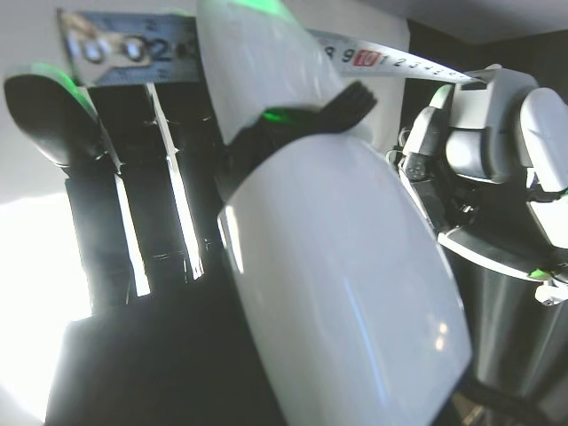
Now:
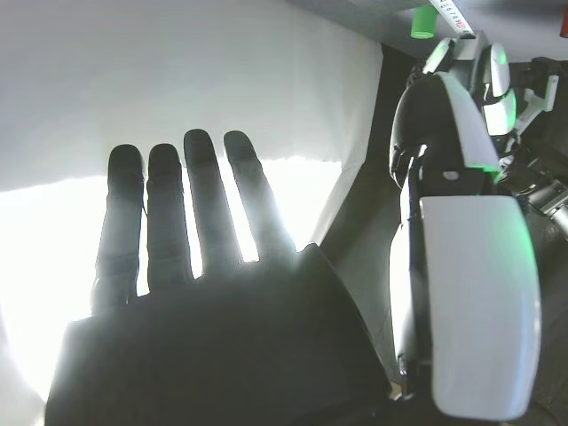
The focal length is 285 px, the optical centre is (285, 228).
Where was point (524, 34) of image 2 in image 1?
out of view
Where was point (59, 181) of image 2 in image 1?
[27, 200]
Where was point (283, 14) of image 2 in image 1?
out of view
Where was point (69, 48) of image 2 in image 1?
[25, 43]
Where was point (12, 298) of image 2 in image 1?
out of view
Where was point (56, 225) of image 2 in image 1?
[29, 251]
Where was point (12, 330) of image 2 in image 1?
out of view
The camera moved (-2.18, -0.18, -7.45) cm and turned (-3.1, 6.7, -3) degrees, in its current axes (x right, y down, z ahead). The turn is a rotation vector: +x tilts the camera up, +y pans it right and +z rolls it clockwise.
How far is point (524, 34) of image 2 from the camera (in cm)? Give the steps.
Match in image 1: out of view, so can't triangulate
Depth by eye ≈ 37.2 cm
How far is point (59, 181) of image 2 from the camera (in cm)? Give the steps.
Match in image 1: (27, 200)
Lens distortion: too large to triangulate
Depth by eye ≈ 29.0 cm
